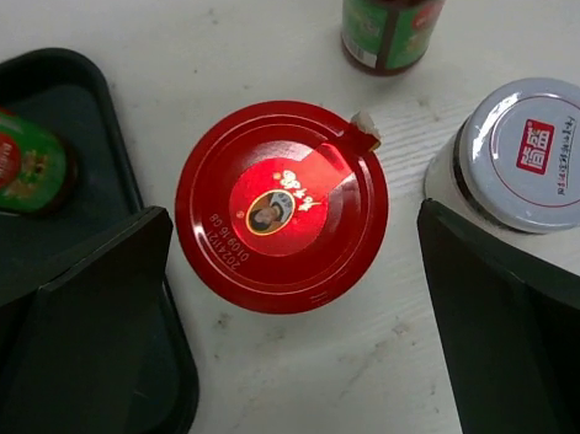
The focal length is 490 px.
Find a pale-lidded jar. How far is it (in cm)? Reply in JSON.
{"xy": [541, 155], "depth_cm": 18.4}
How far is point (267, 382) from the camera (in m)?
0.260
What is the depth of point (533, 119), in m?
0.188
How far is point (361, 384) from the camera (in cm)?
25.8
